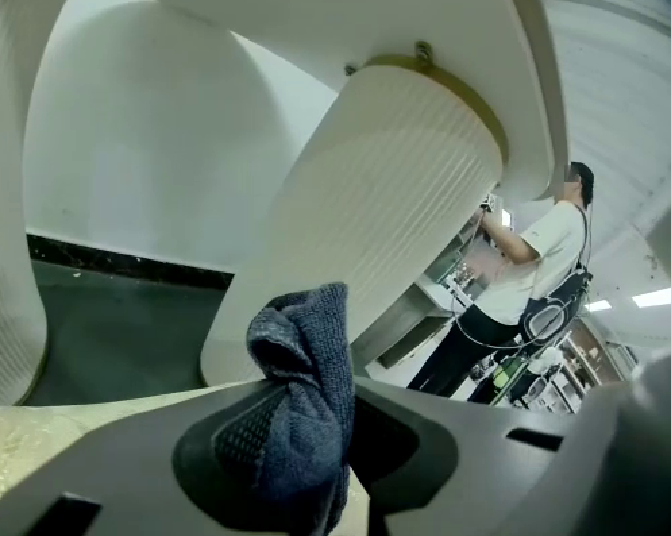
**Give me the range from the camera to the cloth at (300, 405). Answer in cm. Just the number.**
8.2

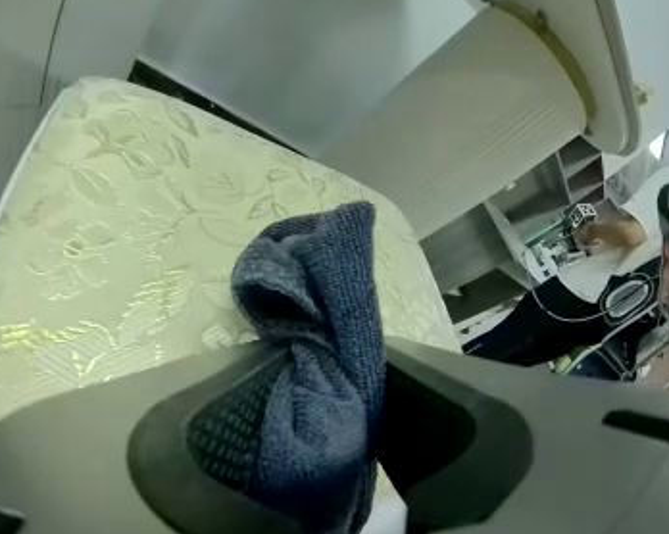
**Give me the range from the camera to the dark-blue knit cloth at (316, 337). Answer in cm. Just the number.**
9.1

